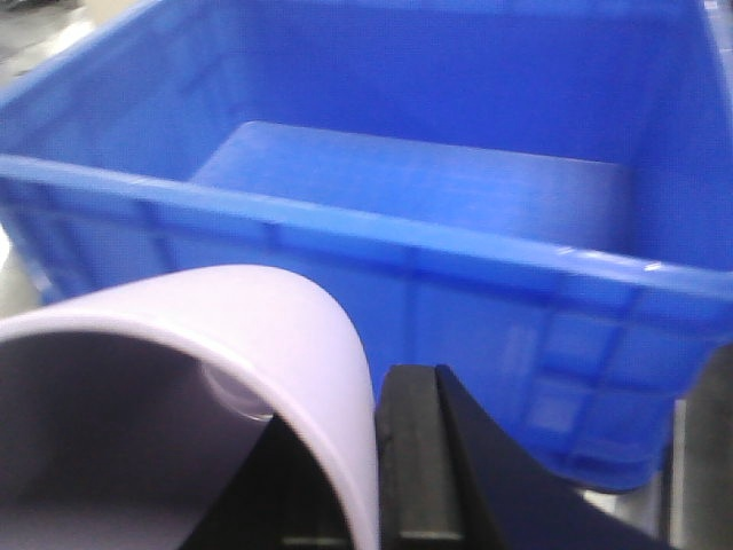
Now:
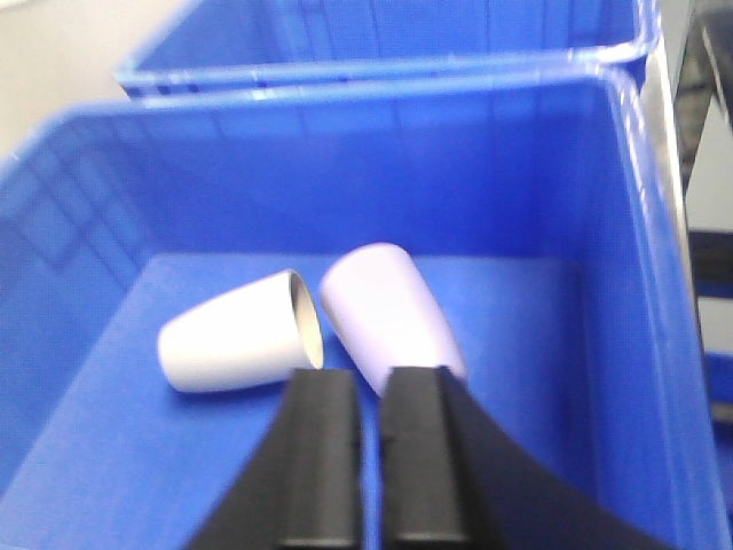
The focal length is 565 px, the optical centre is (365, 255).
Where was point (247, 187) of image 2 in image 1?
[354, 60]
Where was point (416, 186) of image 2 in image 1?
[507, 76]
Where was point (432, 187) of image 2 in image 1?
[521, 79]
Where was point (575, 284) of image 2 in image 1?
[628, 186]
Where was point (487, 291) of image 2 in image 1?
[549, 183]
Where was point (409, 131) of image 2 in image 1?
[516, 19]
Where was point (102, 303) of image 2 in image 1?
[204, 144]
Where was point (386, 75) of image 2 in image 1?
out of view
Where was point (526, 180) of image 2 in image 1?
[606, 82]
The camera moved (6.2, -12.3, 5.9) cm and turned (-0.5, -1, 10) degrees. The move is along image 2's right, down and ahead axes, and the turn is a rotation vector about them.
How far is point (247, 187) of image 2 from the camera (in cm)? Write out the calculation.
Same point in image 1: (354, 60)
Lens distortion: small
Without the rotation = (354, 60) rotated by (0.5, 1, -10) degrees = (330, 59)
Disparity in y = 59 - 187 = -128 px
Pixels from centre = 59 - 255 = -196 px
Depth = (focal length * move down - pixels from centre * move ahead) / disparity = (565 * (-12.3) - (-196) * 5.9) / (-128) = (-6949.5 - (-1156.4)) / (-128) = -5793.1 / (-128) = 45.3 cm
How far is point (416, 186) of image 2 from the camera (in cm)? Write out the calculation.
Same point in image 1: (507, 76)
Lens distortion: small
Without the rotation = (507, 76) rotated by (0.5, 1, -10) degrees = (484, 47)
Disparity in y = 47 - 186 = -139 px
Pixels from centre = 47 - 255 = -208 px
Depth = (focal length * move down - pixels from centre * move ahead) / disparity = (565 * (-12.3) - (-208) * 5.9) / (-139) = (-6949.5 - (-1227.2)) / (-139) = -5722.3 / (-139) = 41.2 cm
